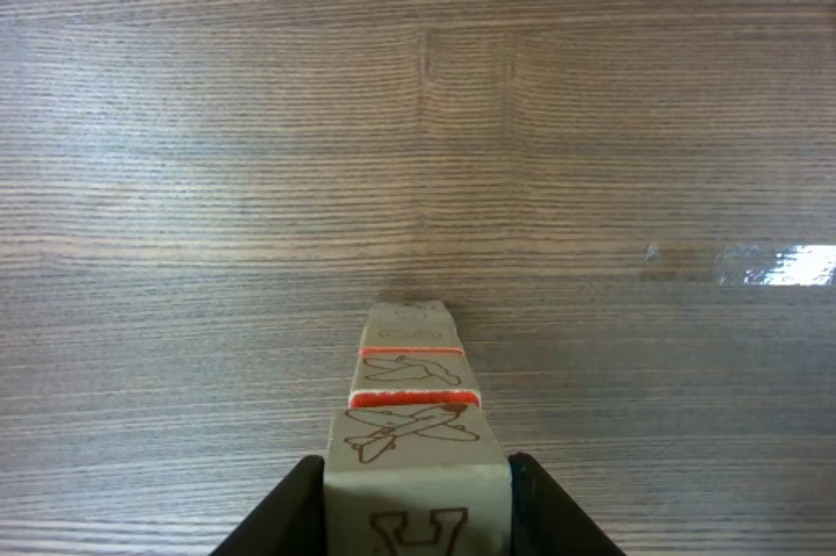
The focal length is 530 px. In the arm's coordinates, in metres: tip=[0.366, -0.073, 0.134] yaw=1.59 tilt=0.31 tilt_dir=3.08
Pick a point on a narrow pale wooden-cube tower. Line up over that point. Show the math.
Narrow pale wooden-cube tower: at (416, 468)
Spot straight below the gripper: (414, 483)
Offset right in the picture ≈ 0.000 m
Offset up in the picture ≈ 0.006 m
Picture right, in the arm's axes = (cos(yaw), sin(yaw)) = (cos(1.59), sin(1.59)) = (-0.019, 1.000)
Picture up, in the arm's axes = (-sin(yaw), cos(yaw)) = (-1.000, -0.019)
Move = offset right · picture right + offset up · picture up = 0.000 · (-0.019, 1.000) + 0.006 · (-1.000, -0.019) = (-0.006, 0.000) m
New position = tip + move = (0.366, -0.073) + (-0.006, 0.000) = (0.360, -0.073) m
Length of the move = √((-0.006)² + 0.000²) = 0.006 m
Lined up already (within 0.02 m)? 0.006 < 0.02, so yes
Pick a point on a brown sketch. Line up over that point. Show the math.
Brown sketch: at (427, 422)
Spot straight below the gripper: (414, 483)
Offset right in the picture ≈ 0.003 m
Offset up in the picture ≈ 0.007 m
Picture right, in the arm's axes = (cos(yaw), sin(yaw)) = (cos(1.59), sin(1.59)) = (-0.019, 1.000)
Picture up, in the arm's axes = (-sin(yaw), cos(yaw)) = (-1.000, -0.019)
Move = offset right · picture right + offset up · picture up = 0.003 · (-0.019, 1.000) + 0.007 · (-1.000, -0.019) = (-0.007, 0.003) m
New position = tip + move = (0.366, -0.073) + (-0.007, 0.003) = (0.359, -0.070) m
Length of the move = √((-0.007)² + 0.003²) = 0.008 m
Lined up already (within 0.02 m)? 0.008 < 0.02, so yes
